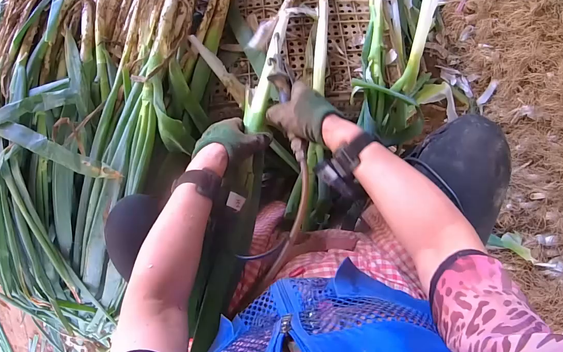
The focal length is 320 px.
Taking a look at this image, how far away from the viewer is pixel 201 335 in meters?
0.40

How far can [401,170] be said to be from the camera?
0.37 m

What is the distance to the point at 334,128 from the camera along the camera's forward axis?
16.55 inches

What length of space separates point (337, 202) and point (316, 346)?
0.54m

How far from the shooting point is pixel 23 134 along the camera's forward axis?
0.49 meters

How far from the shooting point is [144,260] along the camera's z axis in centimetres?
30.9

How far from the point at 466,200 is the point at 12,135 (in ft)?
2.72

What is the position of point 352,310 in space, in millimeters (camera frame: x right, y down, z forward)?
(64, 119, 259)

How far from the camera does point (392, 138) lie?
2.324ft

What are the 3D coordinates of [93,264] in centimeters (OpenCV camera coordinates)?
(-39.0, 18.4, 55.7)

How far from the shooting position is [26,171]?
1.803 feet

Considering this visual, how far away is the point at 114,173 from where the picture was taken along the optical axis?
540 mm

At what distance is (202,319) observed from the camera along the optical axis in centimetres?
40.5

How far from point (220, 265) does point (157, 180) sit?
24.0cm

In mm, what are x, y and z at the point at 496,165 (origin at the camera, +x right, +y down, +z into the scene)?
(306, -17, 376)

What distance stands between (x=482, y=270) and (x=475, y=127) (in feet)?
0.78

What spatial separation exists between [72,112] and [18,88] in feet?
0.51
